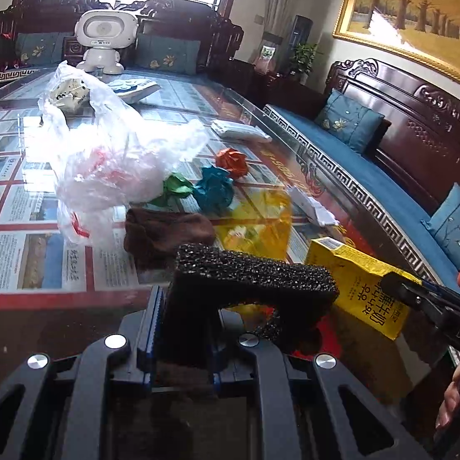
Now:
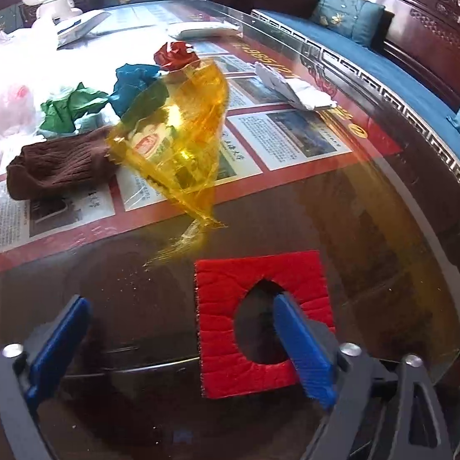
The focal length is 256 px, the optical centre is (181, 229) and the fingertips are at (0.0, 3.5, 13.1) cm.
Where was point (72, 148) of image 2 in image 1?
[171, 223]
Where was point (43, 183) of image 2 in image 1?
[159, 247]
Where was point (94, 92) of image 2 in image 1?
[183, 180]
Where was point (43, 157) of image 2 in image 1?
[151, 224]
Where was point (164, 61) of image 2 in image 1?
[226, 166]
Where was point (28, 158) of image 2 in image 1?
[141, 222]
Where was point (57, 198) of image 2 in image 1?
[161, 259]
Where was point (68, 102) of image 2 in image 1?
[167, 184]
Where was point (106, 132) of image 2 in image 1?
[199, 219]
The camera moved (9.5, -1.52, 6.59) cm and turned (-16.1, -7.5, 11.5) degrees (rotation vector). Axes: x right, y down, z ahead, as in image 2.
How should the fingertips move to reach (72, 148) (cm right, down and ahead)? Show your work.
Same point in image 1: (171, 223)
Lens distortion: too large to triangulate
Depth ~ 16.9 cm
Right of the camera ~ -8.0 cm
Down from the camera ~ -6.0 cm
From the fingertips = (right, down, depth) - fingertips = (-8.0, -6.0, 16.9) - (0.0, 3.5, 13.1) = (-8.0, -9.5, 3.8) cm
Is that point where the fingertips would close? no
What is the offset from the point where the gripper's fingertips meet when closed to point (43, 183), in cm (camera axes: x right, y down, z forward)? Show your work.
Same point in image 1: (159, 247)
Lens distortion: too large to triangulate
Depth ~ 14.9 cm
Right of the camera ~ -9.0 cm
Down from the camera ~ -3.0 cm
From the fingertips = (right, down, depth) - fingertips = (-9.0, -3.0, 14.9) - (0.0, 3.5, 13.1) = (-9.0, -6.5, 1.8) cm
Is that point where the fingertips would close? no
